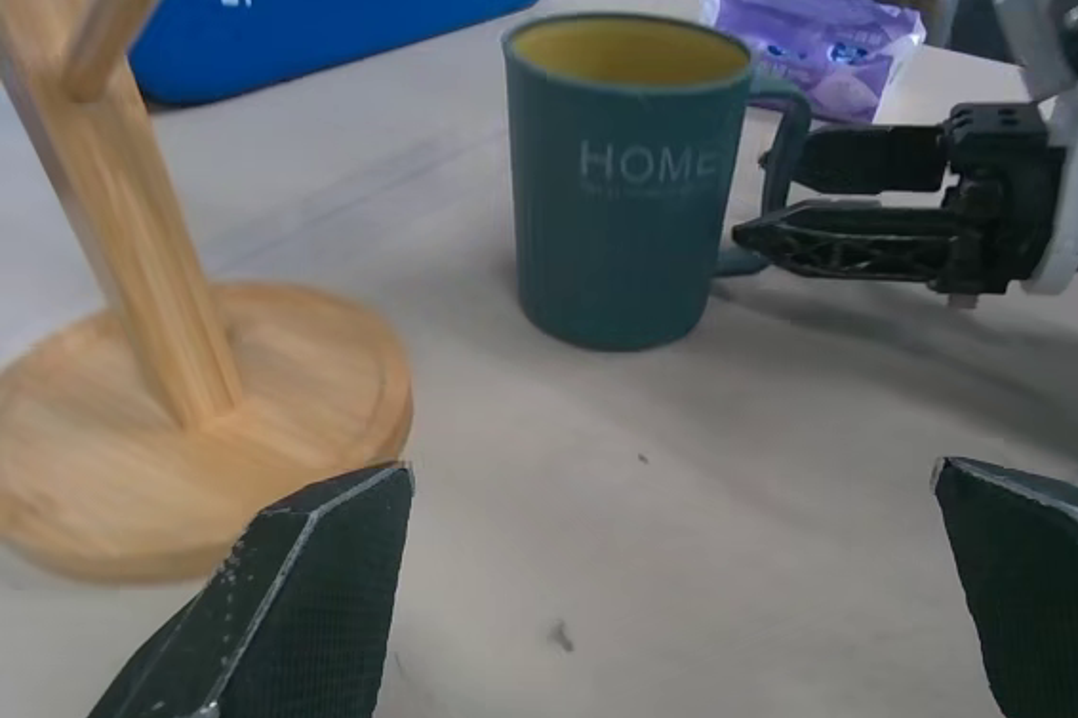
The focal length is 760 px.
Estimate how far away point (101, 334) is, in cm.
23.9
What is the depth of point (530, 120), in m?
0.22
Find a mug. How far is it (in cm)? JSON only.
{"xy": [627, 170], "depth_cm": 21.6}
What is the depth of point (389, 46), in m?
0.48
